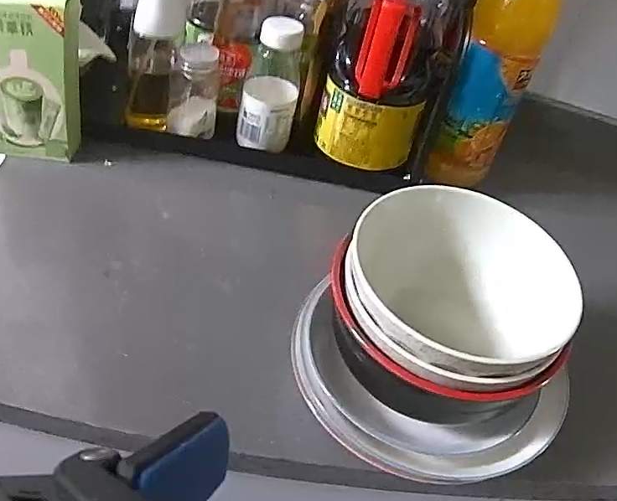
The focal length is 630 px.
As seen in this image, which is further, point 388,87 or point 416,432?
point 388,87

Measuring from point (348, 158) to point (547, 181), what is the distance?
10.99 inches

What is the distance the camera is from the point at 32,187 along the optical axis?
568 mm

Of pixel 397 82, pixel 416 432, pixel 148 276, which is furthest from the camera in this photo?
pixel 397 82

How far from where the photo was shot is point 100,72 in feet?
2.26

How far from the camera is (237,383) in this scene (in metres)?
0.46

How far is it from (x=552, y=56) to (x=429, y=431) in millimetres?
558

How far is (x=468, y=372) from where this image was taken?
354 millimetres

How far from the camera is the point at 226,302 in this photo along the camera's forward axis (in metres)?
0.52

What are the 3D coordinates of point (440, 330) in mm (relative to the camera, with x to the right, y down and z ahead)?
(100, 61, 464)

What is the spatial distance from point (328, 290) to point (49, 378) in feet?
0.74

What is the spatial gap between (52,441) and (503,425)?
0.34m

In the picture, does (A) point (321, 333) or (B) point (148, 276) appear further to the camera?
(B) point (148, 276)

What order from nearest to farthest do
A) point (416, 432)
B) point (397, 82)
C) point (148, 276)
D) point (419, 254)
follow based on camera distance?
1. point (416, 432)
2. point (419, 254)
3. point (148, 276)
4. point (397, 82)

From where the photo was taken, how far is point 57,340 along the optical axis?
18.07 inches

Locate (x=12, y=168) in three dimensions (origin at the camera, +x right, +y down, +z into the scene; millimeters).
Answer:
(-305, -82, 580)

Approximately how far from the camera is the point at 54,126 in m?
0.56

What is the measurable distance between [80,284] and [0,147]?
20.2 centimetres

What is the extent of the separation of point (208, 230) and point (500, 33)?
0.33 metres

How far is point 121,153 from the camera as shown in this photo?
62.4cm

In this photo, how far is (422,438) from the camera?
40.4 centimetres

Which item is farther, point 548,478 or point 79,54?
point 79,54

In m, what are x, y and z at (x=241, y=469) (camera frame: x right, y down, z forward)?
(-0.054, 0.160, 0.440)
